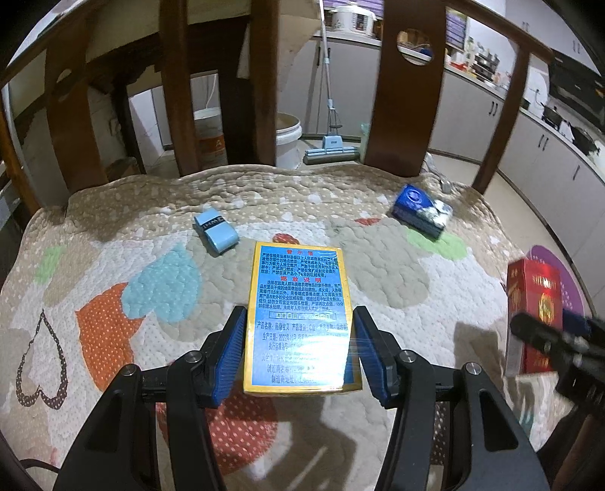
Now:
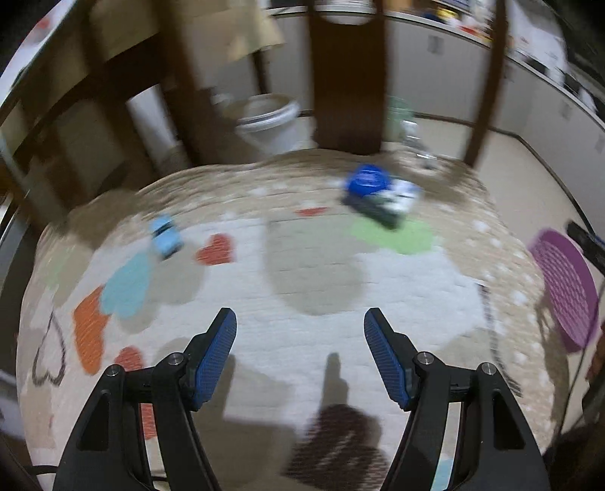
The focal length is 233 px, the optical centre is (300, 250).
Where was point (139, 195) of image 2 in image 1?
[177, 184]
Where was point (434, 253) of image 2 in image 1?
[468, 259]
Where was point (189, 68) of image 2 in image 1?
[272, 61]
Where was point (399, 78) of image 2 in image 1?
hidden
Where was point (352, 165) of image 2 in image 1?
[393, 185]
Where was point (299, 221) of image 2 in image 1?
[359, 228]
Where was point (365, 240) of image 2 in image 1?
[418, 247]
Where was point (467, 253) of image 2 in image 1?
[489, 260]
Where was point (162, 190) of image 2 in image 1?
[206, 183]
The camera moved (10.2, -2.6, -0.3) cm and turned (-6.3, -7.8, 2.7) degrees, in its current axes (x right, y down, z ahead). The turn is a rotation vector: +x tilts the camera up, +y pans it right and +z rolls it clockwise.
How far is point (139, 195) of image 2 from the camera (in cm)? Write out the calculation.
Match in image 1: (177, 184)
Lens distortion: too large to triangulate
Depth ≈ 25.8 cm
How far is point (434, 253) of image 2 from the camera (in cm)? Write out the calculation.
Match in image 1: (468, 259)
Lens distortion: too large to triangulate
Depth ≈ 20.3 cm
